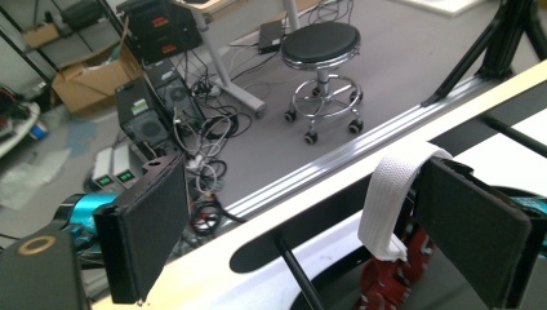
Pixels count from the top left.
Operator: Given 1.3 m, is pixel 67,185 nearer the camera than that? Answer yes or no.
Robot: no
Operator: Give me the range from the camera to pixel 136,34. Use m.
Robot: approximately 2.27 m
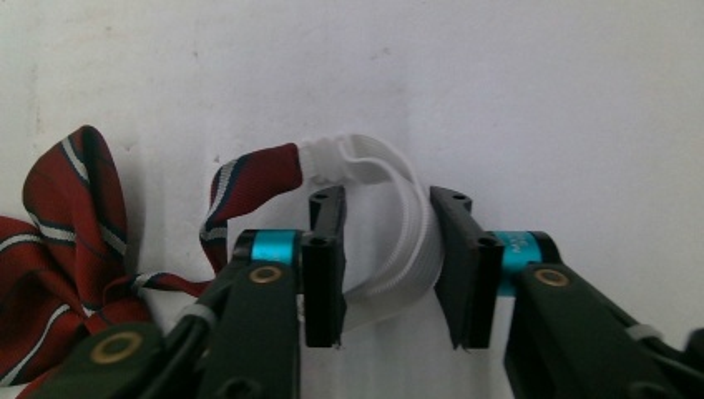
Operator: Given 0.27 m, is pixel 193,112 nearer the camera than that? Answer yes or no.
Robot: yes
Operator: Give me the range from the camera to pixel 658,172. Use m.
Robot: approximately 0.11 m
